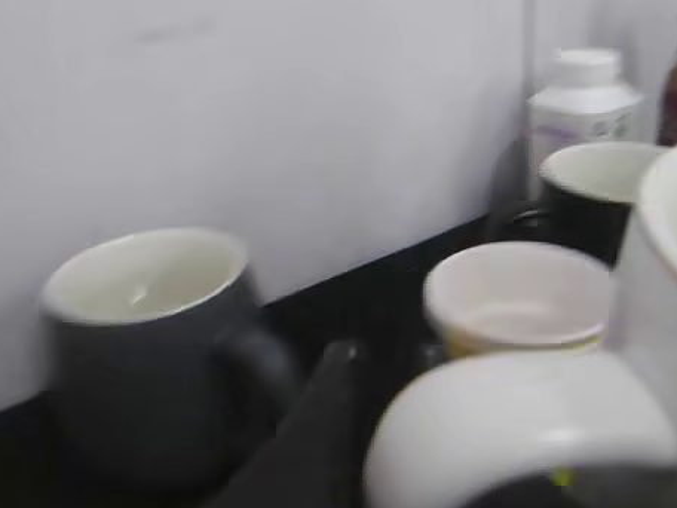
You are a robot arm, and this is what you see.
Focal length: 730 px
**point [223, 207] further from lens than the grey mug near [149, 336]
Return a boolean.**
true

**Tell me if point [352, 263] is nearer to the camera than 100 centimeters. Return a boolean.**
true

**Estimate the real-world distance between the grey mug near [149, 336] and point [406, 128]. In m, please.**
0.245

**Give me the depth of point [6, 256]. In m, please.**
0.348

